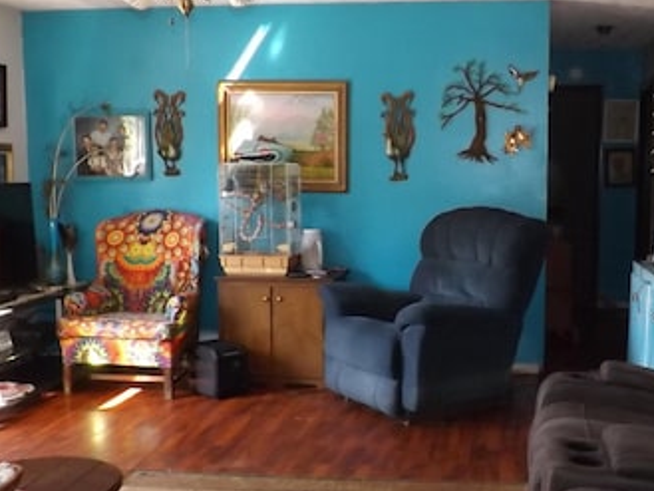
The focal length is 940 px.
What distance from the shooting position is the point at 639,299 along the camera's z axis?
472cm

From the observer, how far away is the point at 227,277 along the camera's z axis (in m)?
5.56

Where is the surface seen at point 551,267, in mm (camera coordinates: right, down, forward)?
(1608, 156, 6643)

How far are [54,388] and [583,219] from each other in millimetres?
4404

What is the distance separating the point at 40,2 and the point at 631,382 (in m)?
4.25

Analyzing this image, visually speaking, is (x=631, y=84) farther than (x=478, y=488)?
Yes

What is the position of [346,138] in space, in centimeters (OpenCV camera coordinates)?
(13, -65, 579)

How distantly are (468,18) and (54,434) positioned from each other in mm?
3241

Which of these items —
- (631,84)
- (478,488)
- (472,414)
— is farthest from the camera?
(631,84)

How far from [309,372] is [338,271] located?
2.14 ft

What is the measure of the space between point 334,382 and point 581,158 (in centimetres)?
368

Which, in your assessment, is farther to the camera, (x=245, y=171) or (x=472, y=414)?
(x=245, y=171)

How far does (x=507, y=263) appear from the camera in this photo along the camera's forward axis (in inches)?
188

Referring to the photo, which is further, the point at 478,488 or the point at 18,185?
the point at 18,185

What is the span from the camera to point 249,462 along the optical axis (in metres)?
4.16

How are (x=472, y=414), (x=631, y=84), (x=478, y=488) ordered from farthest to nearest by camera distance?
(x=631, y=84) → (x=472, y=414) → (x=478, y=488)

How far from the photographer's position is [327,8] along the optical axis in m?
5.74

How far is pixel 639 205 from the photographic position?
7.55 meters

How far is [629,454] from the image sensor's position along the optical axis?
8.28 feet

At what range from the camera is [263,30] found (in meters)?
5.83

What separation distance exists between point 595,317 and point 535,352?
1.98 meters

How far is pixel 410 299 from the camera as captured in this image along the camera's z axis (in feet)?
17.3

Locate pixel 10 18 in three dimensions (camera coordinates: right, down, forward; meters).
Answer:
(-1.94, -1.40, 6.11)
